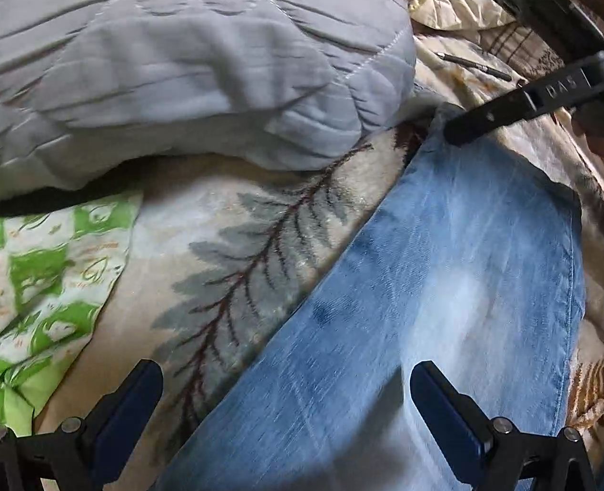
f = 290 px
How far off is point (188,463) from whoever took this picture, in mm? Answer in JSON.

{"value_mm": 84}

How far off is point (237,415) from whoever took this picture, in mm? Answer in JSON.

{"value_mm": 96}

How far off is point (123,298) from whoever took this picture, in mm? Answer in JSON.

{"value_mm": 132}

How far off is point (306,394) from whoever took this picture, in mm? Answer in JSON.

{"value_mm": 101}

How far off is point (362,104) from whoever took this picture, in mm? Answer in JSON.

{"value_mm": 149}

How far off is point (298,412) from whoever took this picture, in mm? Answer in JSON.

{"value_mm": 97}

